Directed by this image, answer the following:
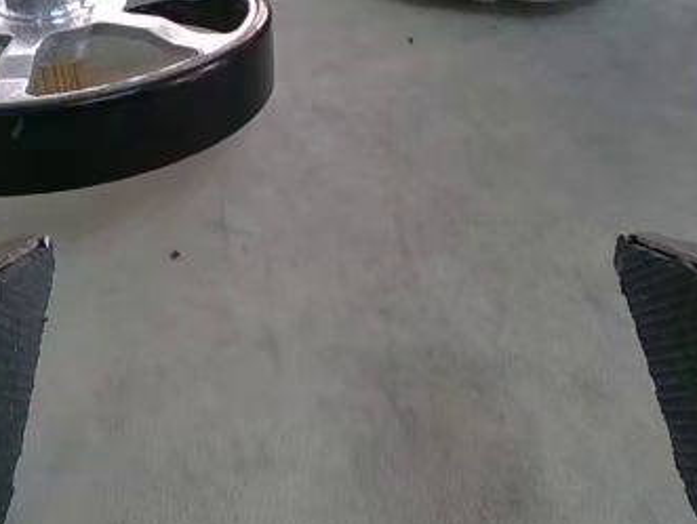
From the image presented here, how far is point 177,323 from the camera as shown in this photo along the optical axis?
0.14 metres

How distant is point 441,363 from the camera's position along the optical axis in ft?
0.46

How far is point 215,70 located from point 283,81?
0.170 feet

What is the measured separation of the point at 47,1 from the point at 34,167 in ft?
0.13

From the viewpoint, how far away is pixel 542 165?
0.573 feet

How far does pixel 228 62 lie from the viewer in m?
0.14

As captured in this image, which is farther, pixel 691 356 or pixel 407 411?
pixel 407 411

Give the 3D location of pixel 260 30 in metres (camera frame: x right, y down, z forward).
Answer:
(-0.016, -0.041, 0.144)

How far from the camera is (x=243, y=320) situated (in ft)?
0.46

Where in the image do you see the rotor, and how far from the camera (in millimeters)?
(47, 74), 143 millimeters

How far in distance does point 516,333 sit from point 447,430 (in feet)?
0.07

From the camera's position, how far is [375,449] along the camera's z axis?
0.13 meters

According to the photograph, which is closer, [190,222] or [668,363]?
[668,363]

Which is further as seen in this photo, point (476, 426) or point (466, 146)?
point (466, 146)

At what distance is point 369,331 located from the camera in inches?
5.62

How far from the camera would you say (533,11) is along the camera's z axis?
0.21m

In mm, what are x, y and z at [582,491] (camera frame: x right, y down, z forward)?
(33, 33, 129)

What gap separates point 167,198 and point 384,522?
0.07m
